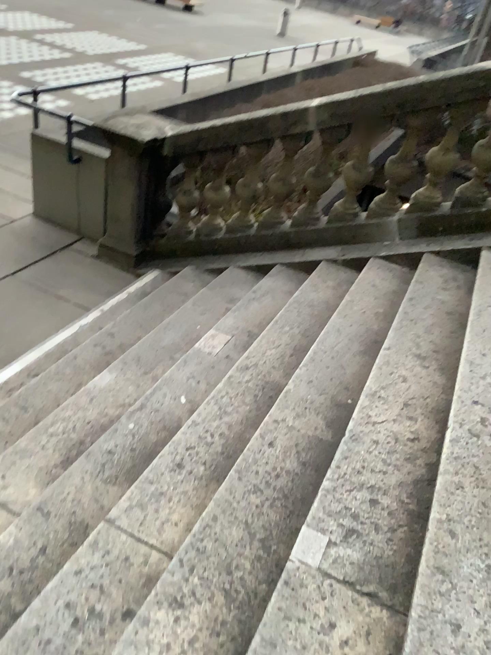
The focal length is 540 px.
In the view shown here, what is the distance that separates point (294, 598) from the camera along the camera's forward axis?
4.62 ft

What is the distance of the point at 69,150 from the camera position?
15.0ft

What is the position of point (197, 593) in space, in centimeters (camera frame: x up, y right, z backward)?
(-78, -14, -154)

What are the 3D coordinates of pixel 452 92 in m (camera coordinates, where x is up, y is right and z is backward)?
(1.37, 1.25, -3.25)

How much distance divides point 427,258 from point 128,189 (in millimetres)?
2334

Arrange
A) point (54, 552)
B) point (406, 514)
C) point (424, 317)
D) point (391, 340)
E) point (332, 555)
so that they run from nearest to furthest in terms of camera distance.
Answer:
point (332, 555) < point (406, 514) < point (54, 552) < point (391, 340) < point (424, 317)

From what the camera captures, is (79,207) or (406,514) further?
(79,207)

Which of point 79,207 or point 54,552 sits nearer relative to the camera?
point 54,552

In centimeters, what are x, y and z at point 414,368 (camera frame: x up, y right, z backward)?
(-21, 75, -240)

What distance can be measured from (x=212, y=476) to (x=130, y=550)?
436mm

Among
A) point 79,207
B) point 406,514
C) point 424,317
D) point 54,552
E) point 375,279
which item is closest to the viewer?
point 406,514

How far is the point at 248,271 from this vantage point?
4105 mm

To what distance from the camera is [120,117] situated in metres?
3.99

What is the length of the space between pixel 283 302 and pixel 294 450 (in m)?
1.48

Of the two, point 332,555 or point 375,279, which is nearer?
point 332,555

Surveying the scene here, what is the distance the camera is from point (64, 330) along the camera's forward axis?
3.73m

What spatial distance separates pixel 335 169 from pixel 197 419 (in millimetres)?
2250

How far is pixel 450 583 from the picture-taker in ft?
4.54

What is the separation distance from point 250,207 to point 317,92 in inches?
38.4

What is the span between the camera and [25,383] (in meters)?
3.05

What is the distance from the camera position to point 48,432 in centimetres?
252

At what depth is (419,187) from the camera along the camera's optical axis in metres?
3.62

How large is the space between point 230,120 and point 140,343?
5.72ft
